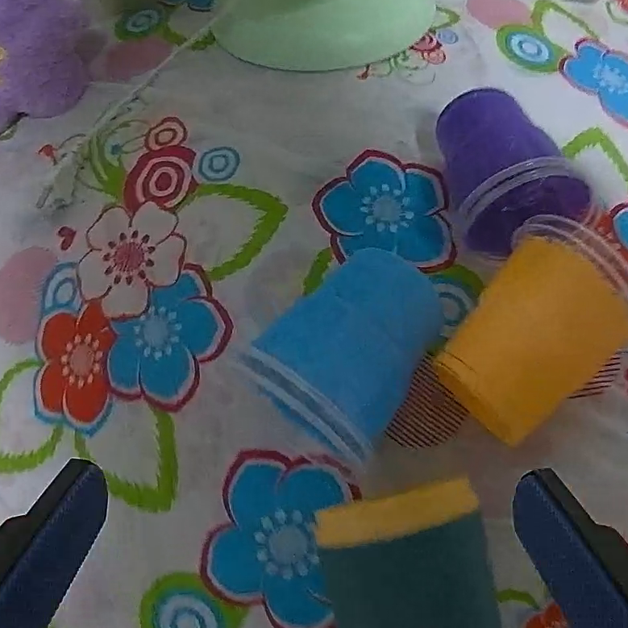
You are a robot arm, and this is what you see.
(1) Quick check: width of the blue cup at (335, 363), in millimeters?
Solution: 58
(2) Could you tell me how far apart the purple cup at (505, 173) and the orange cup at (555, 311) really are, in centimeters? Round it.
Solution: 6
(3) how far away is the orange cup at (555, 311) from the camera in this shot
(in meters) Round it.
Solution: 0.18
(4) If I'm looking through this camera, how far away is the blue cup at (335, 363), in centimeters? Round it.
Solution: 18
